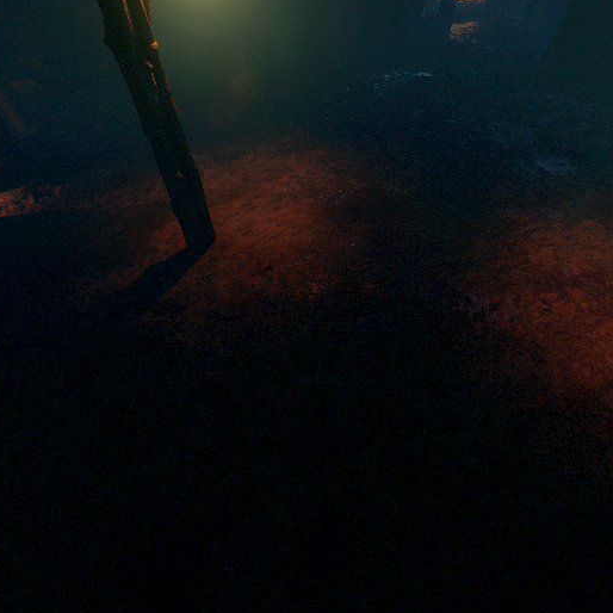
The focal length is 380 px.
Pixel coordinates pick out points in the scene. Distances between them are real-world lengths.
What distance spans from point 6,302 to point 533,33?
19679mm

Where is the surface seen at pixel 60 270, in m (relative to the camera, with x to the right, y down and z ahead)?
(-4.26, -0.61, 6.95)

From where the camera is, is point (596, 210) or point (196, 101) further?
point (196, 101)

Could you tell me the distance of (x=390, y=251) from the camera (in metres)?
6.50

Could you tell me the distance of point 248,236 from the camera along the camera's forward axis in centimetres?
720

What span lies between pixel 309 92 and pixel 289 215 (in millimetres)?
6579

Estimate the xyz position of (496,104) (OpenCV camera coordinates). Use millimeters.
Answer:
(5338, -5628, 10763)

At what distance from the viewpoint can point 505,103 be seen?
1077 centimetres

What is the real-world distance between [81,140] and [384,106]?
26.6 ft

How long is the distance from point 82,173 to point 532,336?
9739 millimetres

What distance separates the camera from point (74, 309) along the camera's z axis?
6228 millimetres

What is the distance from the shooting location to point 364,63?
13.4m

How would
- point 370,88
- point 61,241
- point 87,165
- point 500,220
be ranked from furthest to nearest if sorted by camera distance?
1. point 370,88
2. point 87,165
3. point 61,241
4. point 500,220

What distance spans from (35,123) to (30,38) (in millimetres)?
2156

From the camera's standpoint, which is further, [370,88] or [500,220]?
[370,88]

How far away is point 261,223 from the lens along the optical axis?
743 cm

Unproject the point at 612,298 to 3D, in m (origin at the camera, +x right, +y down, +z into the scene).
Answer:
(4.60, -0.12, 5.49)

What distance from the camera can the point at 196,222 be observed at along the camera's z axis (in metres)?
6.67

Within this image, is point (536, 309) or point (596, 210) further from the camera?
point (596, 210)

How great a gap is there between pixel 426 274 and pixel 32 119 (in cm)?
1180

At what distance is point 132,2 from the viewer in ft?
15.6

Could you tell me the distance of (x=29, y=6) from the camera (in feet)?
34.8

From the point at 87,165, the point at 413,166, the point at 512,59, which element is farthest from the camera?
the point at 512,59
